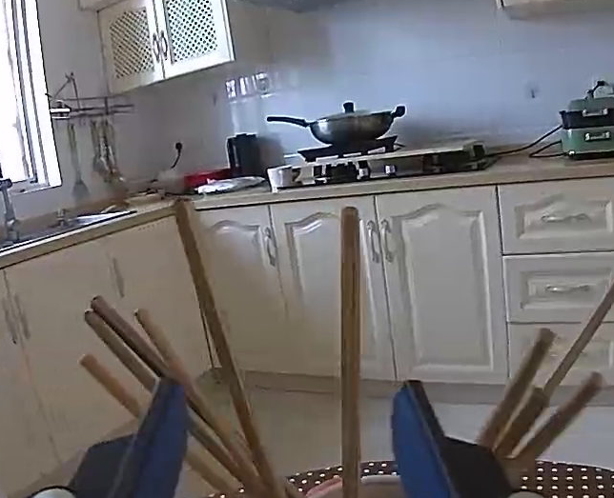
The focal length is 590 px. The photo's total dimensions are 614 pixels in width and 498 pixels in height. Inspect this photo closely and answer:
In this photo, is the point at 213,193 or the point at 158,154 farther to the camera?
the point at 158,154

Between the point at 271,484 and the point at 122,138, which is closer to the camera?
the point at 271,484

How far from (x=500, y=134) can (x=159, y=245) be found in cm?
133.1

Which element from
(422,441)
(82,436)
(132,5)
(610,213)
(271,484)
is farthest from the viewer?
(132,5)

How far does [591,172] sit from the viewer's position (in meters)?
1.539

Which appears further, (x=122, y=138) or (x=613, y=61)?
(x=122, y=138)

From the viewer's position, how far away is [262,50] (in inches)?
95.71

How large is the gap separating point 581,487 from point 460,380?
1.581m

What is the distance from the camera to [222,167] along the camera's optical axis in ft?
8.938

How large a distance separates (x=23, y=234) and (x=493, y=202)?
1709 mm

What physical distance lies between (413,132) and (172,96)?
1.221 metres

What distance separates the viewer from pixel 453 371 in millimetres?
1902

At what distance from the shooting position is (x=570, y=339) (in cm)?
168.8

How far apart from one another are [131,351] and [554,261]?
5.341 feet

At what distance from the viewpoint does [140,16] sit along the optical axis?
2.443m

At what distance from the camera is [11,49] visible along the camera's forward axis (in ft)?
7.358

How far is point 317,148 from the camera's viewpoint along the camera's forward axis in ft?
7.462

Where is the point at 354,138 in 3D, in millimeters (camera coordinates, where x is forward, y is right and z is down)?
(2130, 173, -402)

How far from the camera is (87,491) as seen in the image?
0.083 metres

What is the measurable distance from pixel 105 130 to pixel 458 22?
1628mm

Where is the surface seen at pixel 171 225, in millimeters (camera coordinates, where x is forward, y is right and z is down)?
(2191, -511, -90)

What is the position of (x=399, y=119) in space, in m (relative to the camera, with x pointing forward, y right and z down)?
(2.267, 0.366, -0.508)

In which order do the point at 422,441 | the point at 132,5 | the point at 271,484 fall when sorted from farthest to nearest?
1. the point at 132,5
2. the point at 271,484
3. the point at 422,441
